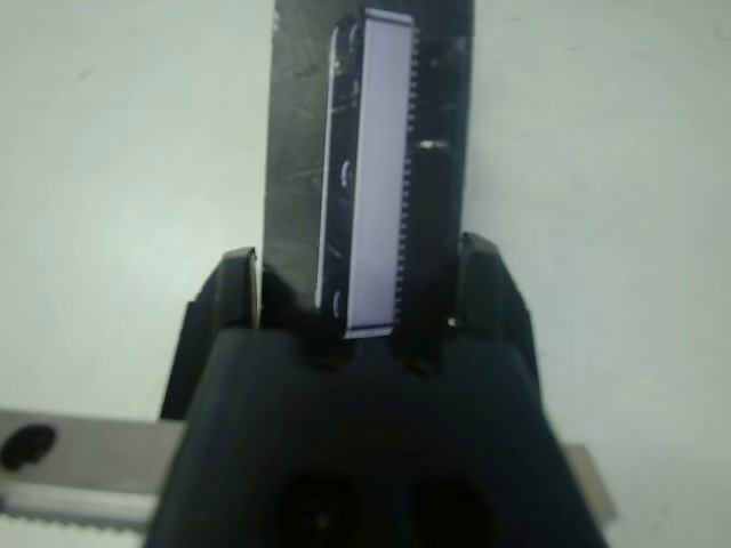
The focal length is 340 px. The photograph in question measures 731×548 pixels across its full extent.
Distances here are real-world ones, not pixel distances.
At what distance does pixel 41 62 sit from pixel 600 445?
315 millimetres

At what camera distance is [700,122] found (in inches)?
6.09

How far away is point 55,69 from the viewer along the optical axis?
0.174m

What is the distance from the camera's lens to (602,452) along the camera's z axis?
118 mm

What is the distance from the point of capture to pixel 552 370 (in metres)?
0.127

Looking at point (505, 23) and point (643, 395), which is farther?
point (505, 23)

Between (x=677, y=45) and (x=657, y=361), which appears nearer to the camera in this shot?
(x=657, y=361)

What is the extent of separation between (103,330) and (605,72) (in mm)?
262

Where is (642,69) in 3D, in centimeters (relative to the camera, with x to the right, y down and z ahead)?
(15.0, -10.5, 16.5)

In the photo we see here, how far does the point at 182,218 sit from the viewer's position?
0.492ft

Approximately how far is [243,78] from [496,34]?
133mm

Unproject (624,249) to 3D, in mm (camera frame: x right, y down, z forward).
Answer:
(116, -11, 139)

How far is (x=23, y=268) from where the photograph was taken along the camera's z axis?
0.147m

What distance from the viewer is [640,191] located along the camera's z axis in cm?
14.6

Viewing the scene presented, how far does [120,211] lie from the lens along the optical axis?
152 mm

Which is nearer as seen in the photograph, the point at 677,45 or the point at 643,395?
the point at 643,395

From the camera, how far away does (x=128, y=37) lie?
0.180m

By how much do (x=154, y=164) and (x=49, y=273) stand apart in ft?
0.216

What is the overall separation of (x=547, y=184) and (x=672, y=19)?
13.8cm

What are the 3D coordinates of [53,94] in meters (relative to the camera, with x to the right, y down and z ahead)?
(-0.151, -0.094, 0.170)

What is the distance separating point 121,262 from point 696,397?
23.4 centimetres
